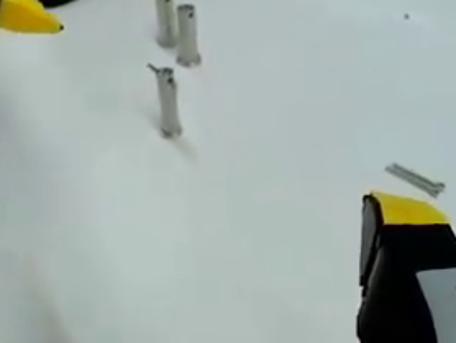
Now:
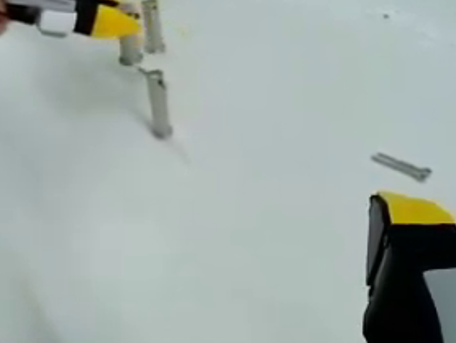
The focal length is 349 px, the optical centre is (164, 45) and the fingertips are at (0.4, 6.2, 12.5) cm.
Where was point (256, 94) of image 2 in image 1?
[270, 94]
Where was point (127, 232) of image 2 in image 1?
[130, 236]
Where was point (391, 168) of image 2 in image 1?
[406, 181]
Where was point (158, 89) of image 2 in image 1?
[167, 87]
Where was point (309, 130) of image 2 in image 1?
[322, 136]
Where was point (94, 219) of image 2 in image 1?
[98, 221]
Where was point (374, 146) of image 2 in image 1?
[387, 156]
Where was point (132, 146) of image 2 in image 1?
[140, 145]
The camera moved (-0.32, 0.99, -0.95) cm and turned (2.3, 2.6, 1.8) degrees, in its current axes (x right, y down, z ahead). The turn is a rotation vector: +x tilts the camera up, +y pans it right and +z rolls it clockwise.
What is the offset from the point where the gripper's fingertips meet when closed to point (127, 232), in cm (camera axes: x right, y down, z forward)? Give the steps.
Match in image 1: (130, 236)
Lens distortion: noticeable, but triangulation still works here
Corrected for the turn = (130, 236) rotated by (-2.3, -2.6, -1.8) degrees = (119, 257)
Disparity in y = 257 - 232 = 25 px
Pixels from centre = 257 - 45 = 212 px
Depth = (focal length × move down - pixels from centre × move ahead) / disparity = (349 × 0.99 - 212 × (-0.95)) / 25 = (345.51 - (-201.4)) / 25 = 546.91 / 25 = 21.9 cm
Right of the camera ≈ -2.7 cm
Down from the camera ≈ 13.1 cm
From the fingertips = (right, down, depth) - fingertips = (-2.7, 13.1, 21.9) - (0.4, 6.2, 12.5) = (-3.1, 6.9, 9.4) cm
Between the fingers? no
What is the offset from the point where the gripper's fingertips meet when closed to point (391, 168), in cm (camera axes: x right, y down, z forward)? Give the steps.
Match in image 1: (406, 181)
Lens distortion: too large to triangulate
Depth by eye ≈ 22.5 cm
Right of the camera ≈ 18.2 cm
Down from the camera ≈ 9.9 cm
From the fingertips = (right, down, depth) - fingertips = (18.2, 9.9, 22.5) - (0.4, 6.2, 12.5) = (17.8, 3.7, 10.0) cm
Between the fingers? no
